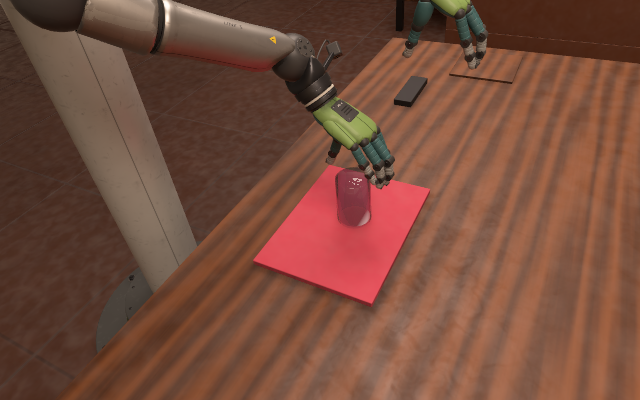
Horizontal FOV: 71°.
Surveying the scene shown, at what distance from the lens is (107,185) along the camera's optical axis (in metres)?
0.924

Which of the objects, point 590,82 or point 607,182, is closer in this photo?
point 607,182

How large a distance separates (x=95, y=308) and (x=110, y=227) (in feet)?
1.229

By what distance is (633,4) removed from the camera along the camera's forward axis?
151.8 cm

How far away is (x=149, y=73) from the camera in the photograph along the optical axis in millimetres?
2701

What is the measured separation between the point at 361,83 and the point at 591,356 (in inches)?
37.50

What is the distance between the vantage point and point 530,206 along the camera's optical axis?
0.905 m

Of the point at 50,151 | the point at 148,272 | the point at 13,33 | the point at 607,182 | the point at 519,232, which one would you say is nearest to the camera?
the point at 519,232

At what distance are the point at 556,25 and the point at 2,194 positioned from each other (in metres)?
2.299

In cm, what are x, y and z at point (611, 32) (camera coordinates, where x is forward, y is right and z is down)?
(159.6, 103.0, -59.2)

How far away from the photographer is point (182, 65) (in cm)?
274.9

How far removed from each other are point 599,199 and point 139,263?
1.028 meters

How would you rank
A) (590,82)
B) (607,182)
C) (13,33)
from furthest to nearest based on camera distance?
(13,33) → (590,82) → (607,182)

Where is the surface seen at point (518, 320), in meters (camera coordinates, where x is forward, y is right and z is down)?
(0.714, 0.314, 0.190)

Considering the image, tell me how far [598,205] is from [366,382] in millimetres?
592

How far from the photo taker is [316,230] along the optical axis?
888mm

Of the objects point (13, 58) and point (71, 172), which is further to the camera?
point (13, 58)

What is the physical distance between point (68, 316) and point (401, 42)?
55.14 inches

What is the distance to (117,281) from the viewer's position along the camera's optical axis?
1474 mm

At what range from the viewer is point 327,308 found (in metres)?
0.762

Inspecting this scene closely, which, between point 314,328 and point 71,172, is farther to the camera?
point 71,172

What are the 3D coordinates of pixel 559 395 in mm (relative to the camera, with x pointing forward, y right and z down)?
(621, 329, 269)

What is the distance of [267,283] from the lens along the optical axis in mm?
814
